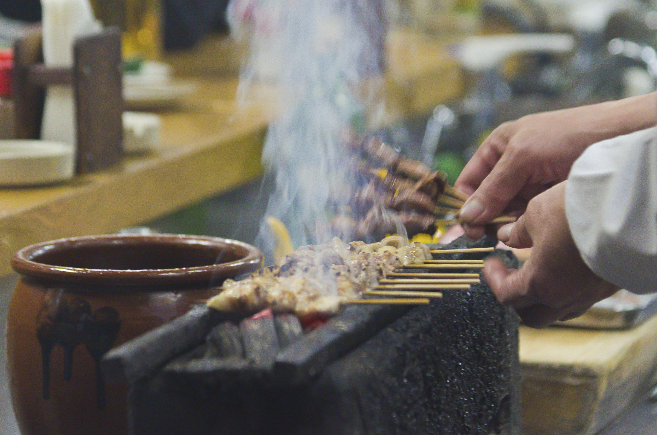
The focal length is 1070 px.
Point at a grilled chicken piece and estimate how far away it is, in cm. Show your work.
Location: (414, 202)
Edge pixels: (394, 199), (435, 206)
Apparent size = √((435 − 394)² + (206 − 199)²) = 42 px
Actual size ≈ 3.9 cm
Distance = focal length × actual size ÷ apparent size = 1070 × 3.9 ÷ 42 = 99.4 cm
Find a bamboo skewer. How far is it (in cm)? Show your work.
Location: (431, 281)
Edge pixels: (378, 282), (481, 281)
Apparent size = √((481 − 378)² + (282 − 281)²) = 103 px
Actual size ≈ 7.5 cm
Distance = focal length × actual size ÷ apparent size = 1070 × 7.5 ÷ 103 = 77.9 cm
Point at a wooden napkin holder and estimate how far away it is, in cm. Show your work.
Location: (86, 93)
Edge pixels: (32, 33), (120, 160)
Apparent size = √((120 − 32)² + (160 − 33)²) = 155 px
Actual size ≈ 19.7 cm
Distance = focal length × actual size ÷ apparent size = 1070 × 19.7 ÷ 155 = 136.0 cm
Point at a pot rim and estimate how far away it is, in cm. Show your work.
Location: (135, 275)
Edge pixels: (11, 264), (261, 262)
Apparent size = √((261 − 11)² + (264 − 262)²) = 250 px
Actual size ≈ 18.0 cm
Distance = focal length × actual size ÷ apparent size = 1070 × 18.0 ÷ 250 = 77.0 cm
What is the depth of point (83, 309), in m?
0.752
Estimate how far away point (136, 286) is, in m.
0.755
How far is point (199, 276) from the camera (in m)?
0.775
